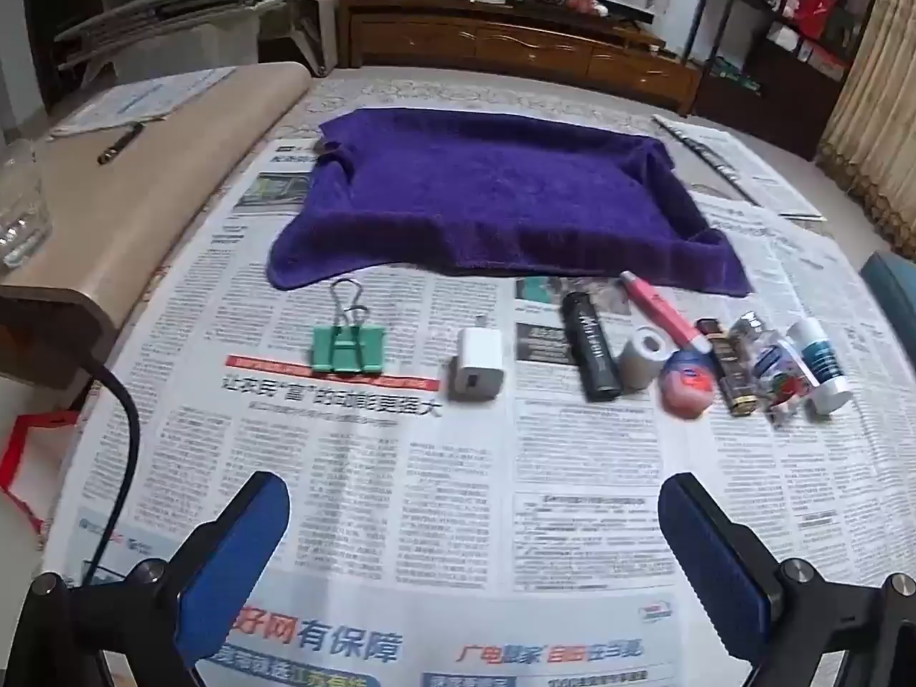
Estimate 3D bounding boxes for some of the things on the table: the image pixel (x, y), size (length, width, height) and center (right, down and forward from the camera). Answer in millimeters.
white power adapter: [479, 374]; [32, 26, 25]; [11, 11, 248] mm
green binder clip: [348, 346]; [69, 40, 19]; [-65, -13, 263] mm
white tape roll: [641, 360]; [28, 26, 28]; [114, 11, 257] mm

